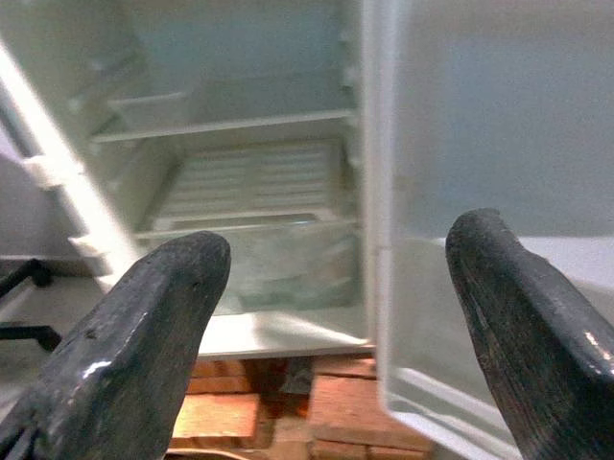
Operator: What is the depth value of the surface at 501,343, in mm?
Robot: 76 mm.
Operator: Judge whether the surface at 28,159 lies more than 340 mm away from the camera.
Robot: Yes.
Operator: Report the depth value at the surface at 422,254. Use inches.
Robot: 14.0 in.
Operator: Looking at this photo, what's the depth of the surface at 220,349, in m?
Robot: 0.708 m.
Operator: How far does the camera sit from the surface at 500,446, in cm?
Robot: 44.9 cm.
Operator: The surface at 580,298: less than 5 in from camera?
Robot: Yes.
